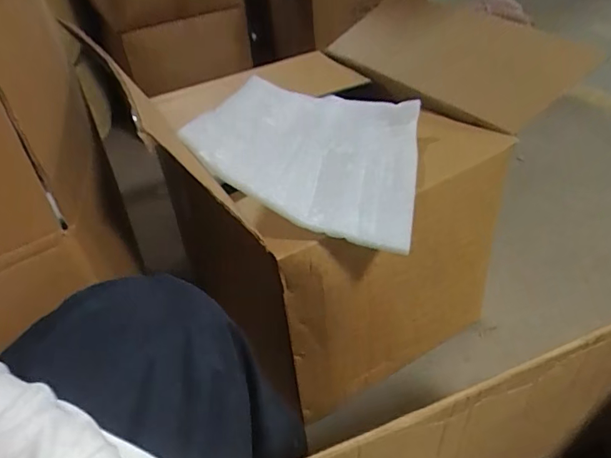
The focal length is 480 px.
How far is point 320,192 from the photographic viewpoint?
0.60 metres

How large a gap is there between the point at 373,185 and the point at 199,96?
0.47 meters

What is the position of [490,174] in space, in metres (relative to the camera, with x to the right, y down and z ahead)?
(0.245, -0.072, 0.635)

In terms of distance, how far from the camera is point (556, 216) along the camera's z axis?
1.01 metres

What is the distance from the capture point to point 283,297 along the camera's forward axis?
61.4 centimetres

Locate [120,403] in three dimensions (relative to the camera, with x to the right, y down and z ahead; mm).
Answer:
(-121, 114, 314)

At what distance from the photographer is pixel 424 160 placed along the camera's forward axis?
0.67 meters

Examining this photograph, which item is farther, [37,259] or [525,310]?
[525,310]

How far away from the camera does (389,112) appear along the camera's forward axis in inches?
28.80

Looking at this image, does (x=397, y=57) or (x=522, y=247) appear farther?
(x=522, y=247)

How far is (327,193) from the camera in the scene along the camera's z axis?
60.4cm

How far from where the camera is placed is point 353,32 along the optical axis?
0.90 meters

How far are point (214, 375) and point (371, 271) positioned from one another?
0.31 m

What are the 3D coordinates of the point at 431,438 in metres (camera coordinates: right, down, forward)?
(0.109, 0.182, 0.417)

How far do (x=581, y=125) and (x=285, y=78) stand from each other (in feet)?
2.88

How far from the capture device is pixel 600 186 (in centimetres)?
99.0

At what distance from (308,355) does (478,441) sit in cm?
27.5

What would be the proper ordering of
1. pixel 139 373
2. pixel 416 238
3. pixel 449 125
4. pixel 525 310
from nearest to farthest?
pixel 139 373 → pixel 416 238 → pixel 449 125 → pixel 525 310

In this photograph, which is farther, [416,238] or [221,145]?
[416,238]

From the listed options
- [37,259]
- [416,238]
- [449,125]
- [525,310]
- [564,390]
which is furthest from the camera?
[525,310]

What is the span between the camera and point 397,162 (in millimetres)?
629

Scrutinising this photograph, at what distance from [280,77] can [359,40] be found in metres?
0.16

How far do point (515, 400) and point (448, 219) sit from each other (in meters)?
0.26
